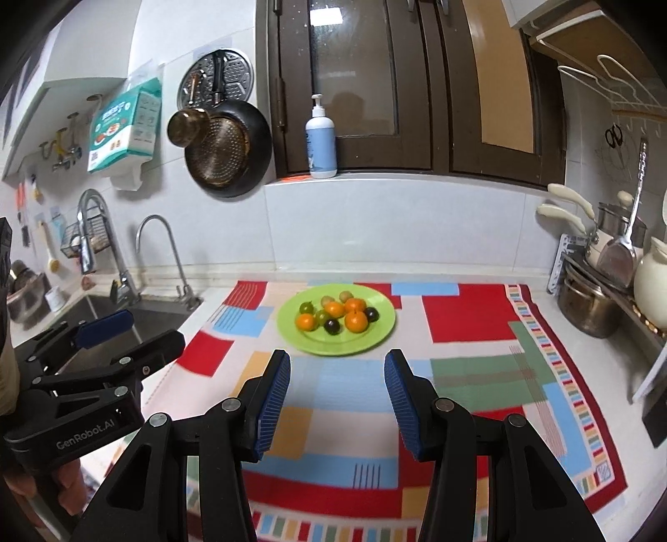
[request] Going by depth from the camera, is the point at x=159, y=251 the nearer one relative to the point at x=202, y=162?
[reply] No.
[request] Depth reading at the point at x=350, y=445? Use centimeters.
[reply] 26.5 cm from the camera.
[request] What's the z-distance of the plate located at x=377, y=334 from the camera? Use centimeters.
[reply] I'd say 42.2 cm.
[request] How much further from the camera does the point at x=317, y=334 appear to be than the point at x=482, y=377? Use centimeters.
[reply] About 11.8 cm further away.
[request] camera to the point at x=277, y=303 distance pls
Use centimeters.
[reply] Roughly 55.2 cm.
